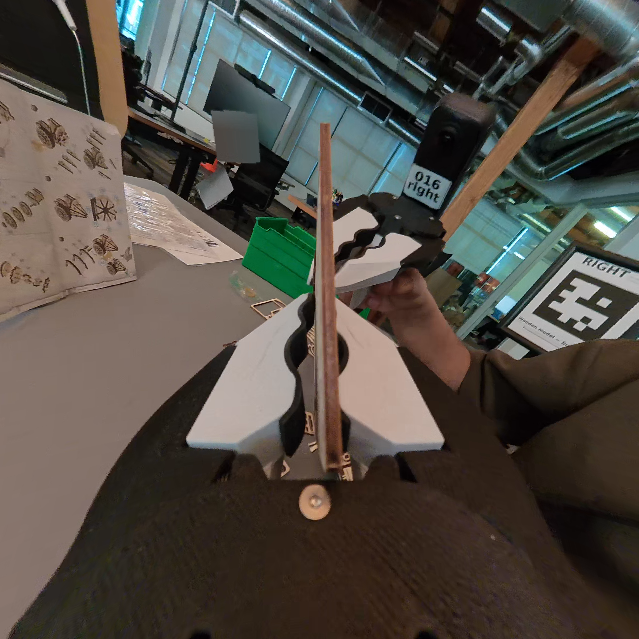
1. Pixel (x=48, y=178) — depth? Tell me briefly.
Around 231 mm.
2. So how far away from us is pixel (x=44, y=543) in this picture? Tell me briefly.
Around 135 mm.
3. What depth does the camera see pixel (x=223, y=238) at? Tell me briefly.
630 mm or so.
